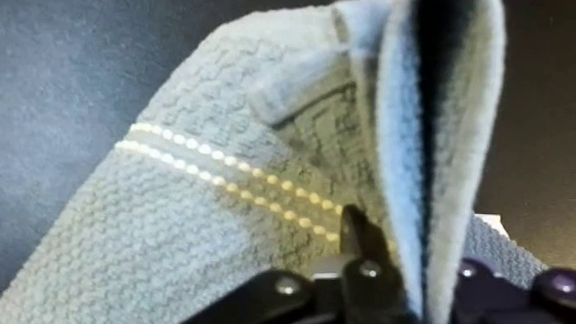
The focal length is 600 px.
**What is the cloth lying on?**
a dark surface

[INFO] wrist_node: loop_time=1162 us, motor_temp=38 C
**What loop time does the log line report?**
1162 us

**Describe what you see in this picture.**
A textured grey-blue towel with pale, yellowish dotted stripes lies on a dark surface, with part of it folded upright by the black gripper at the bottom of the view.

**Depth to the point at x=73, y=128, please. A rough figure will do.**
About 259 mm

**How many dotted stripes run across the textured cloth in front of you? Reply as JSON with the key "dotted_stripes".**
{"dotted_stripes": 2}

